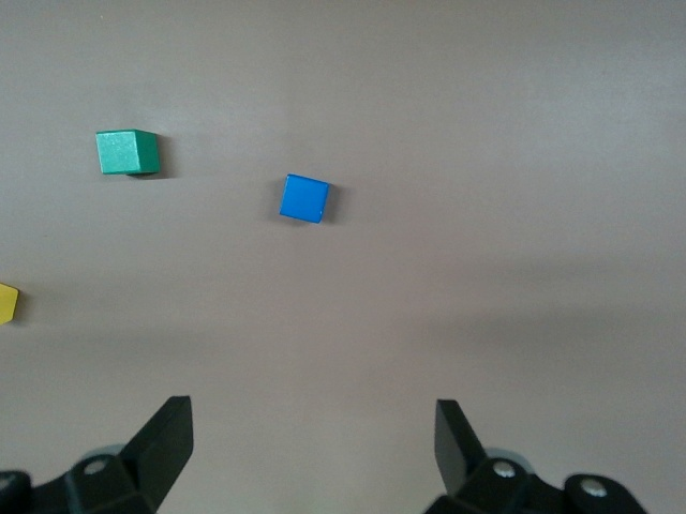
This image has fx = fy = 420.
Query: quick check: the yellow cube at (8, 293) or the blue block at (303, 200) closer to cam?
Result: blue block
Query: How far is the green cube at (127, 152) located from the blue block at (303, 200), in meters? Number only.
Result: 0.221
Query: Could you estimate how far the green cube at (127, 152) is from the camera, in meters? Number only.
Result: 0.487
